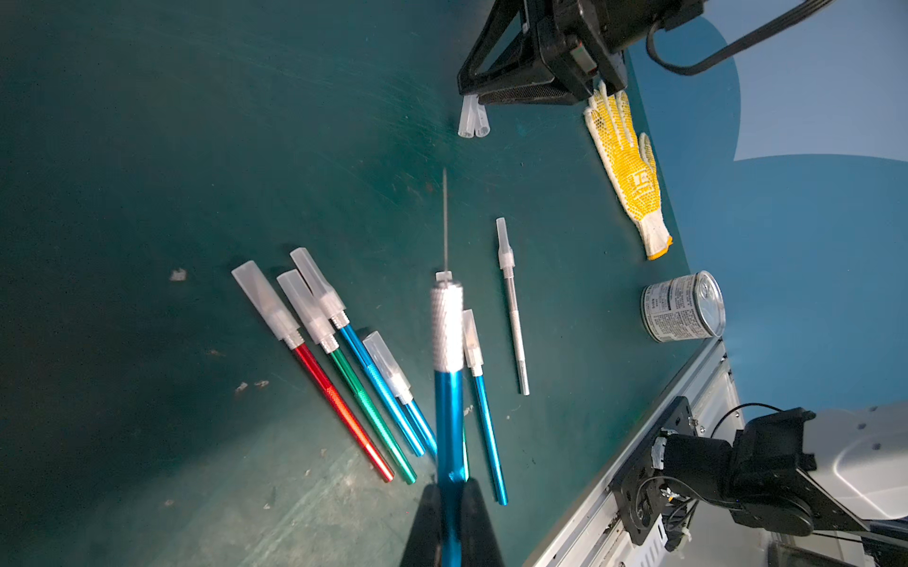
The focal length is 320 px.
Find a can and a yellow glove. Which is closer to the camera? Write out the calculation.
Can: pixel (682, 305), depth: about 36.6 cm
Yellow glove: pixel (629, 164), depth: about 40.8 cm
Depths: 36.6 < 40.8
Closer: can
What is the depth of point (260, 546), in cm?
15.5
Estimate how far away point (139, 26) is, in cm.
15.4
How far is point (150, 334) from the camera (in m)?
0.14
